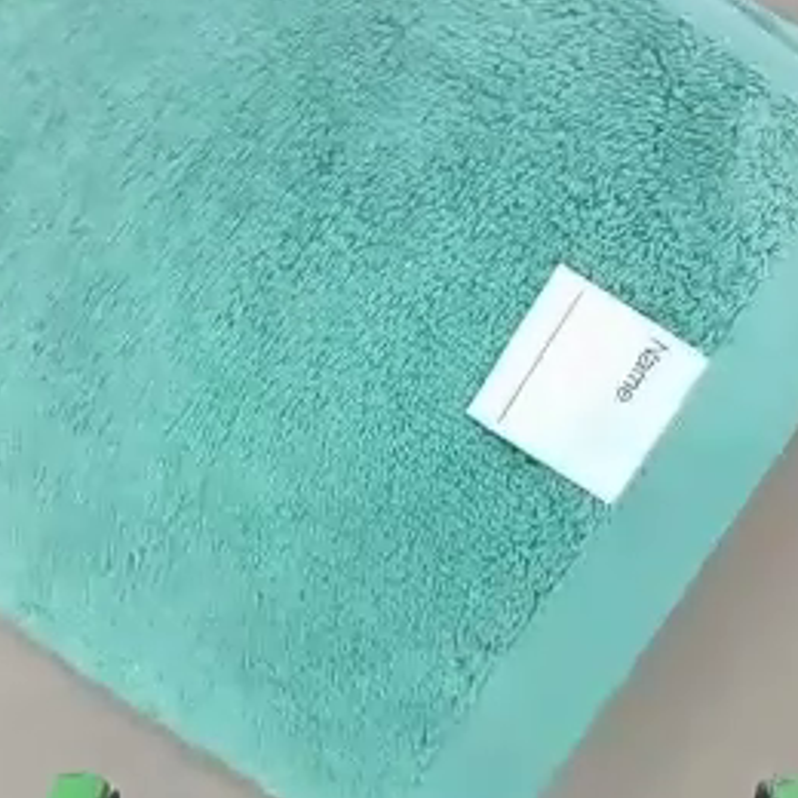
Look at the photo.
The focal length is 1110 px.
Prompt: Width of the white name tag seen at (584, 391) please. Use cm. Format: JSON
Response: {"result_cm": 3.2}

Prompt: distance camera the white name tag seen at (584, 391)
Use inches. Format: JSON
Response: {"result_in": 7.9}

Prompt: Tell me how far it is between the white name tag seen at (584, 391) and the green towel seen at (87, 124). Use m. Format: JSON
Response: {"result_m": 0.106}

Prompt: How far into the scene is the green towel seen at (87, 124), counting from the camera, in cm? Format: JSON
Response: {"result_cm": 19.5}

